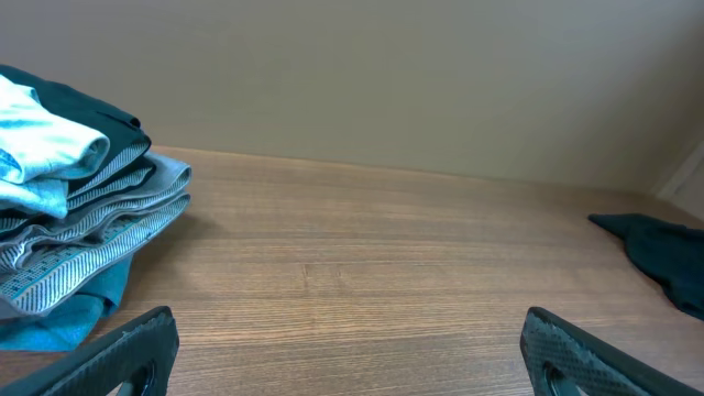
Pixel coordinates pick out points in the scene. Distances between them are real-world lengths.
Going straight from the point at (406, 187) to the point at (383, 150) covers 86 millimeters.
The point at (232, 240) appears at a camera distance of 394 millimeters.
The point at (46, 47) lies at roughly 458 millimeters from the camera.
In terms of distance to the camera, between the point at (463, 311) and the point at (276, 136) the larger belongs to the point at (276, 136).
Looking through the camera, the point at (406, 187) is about 616 millimeters away.
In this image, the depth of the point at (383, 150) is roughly 653 millimeters.
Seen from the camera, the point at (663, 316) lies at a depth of 446 millimeters.
